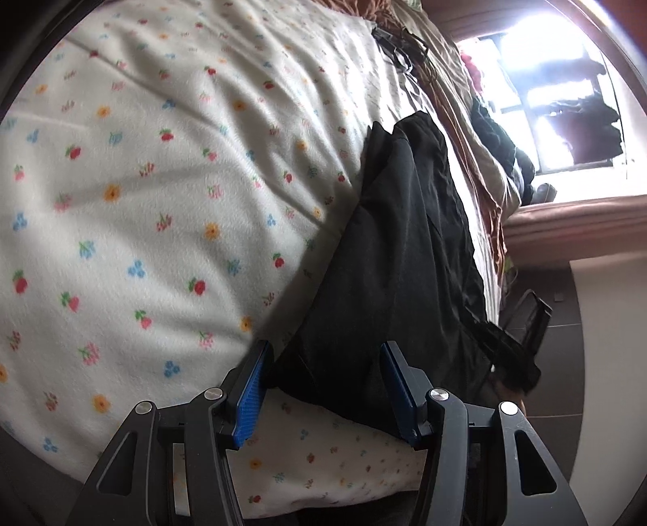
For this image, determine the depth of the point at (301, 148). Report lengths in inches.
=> 5.6 inches.
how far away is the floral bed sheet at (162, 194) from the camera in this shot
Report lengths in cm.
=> 8.4 centimetres.
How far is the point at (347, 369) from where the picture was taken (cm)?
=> 12.4 centimetres.
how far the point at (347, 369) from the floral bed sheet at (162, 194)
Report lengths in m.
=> 0.122 metres.
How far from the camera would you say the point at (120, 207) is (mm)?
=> 70 millimetres.
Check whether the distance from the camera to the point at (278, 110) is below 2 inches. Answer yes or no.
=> No.
